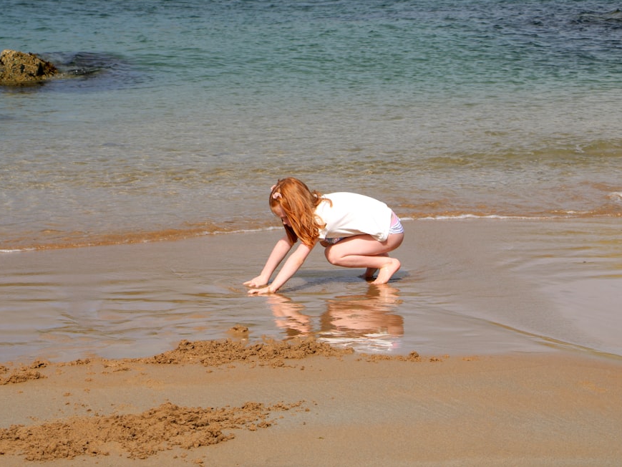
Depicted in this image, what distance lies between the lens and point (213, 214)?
293 inches

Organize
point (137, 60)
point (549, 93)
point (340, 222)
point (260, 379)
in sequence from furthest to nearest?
point (137, 60) → point (549, 93) → point (340, 222) → point (260, 379)

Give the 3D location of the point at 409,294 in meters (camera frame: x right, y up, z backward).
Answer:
(0.63, -0.39, -5.10)

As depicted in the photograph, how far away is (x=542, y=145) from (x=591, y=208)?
298 centimetres

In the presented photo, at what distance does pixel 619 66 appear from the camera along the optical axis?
1691cm

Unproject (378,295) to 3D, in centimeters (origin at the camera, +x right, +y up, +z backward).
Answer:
(43, -40, -510)

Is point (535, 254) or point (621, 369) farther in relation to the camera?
point (535, 254)

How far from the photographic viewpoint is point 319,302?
496 cm

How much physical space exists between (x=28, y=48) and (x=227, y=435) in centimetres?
1802

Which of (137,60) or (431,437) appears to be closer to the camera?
(431,437)

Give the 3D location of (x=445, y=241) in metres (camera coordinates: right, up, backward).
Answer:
(1.11, -0.07, -6.57)

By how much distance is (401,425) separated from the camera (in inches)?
120

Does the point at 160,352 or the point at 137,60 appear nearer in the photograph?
the point at 160,352

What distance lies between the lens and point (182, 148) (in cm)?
1011

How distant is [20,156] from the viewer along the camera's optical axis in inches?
376

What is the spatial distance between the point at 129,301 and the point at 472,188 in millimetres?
4802

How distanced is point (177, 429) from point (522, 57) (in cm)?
1643

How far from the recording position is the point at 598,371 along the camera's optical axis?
141 inches

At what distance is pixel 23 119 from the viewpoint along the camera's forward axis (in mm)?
12099

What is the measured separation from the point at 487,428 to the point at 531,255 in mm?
3218

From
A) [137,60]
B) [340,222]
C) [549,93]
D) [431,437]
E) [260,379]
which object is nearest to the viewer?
[431,437]

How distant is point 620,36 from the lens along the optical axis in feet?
67.1

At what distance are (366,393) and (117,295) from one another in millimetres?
2247
